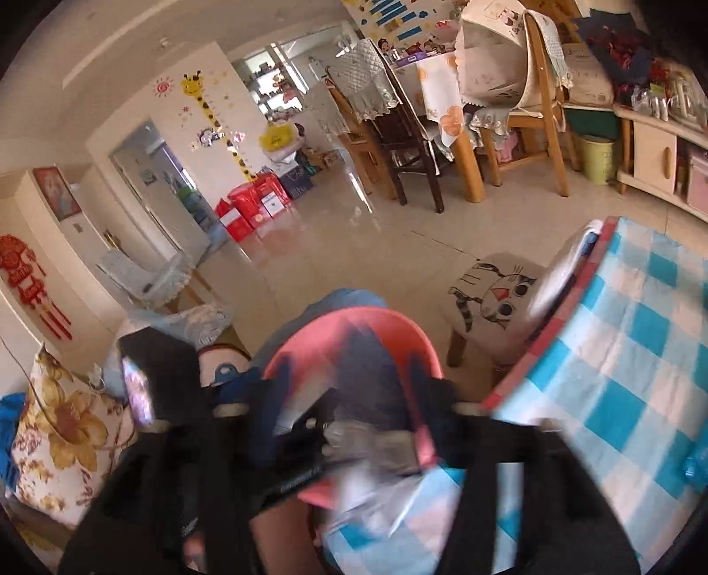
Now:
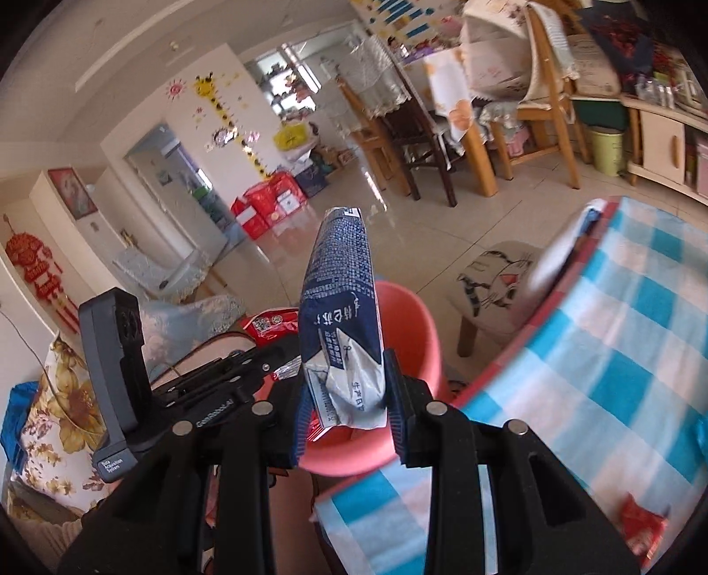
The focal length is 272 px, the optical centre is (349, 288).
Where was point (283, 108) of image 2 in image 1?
[270, 108]
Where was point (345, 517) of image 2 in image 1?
[353, 543]
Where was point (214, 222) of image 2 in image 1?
[197, 222]
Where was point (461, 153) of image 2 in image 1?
[450, 159]
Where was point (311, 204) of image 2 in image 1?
[296, 206]
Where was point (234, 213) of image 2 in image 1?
[218, 215]
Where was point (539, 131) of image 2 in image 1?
[529, 137]
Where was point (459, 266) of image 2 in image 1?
[448, 275]
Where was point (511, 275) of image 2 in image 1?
[503, 289]
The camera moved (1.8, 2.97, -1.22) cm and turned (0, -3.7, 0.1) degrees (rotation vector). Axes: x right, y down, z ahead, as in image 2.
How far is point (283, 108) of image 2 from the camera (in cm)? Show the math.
Match in image 1: (270, 108)
Lens distortion: too large to triangulate
Depth by eye ≈ 323.3 cm
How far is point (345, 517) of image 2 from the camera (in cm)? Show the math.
Match in image 1: (353, 543)
Lens distortion: too large to triangulate
Depth by eye ≈ 17.6 cm
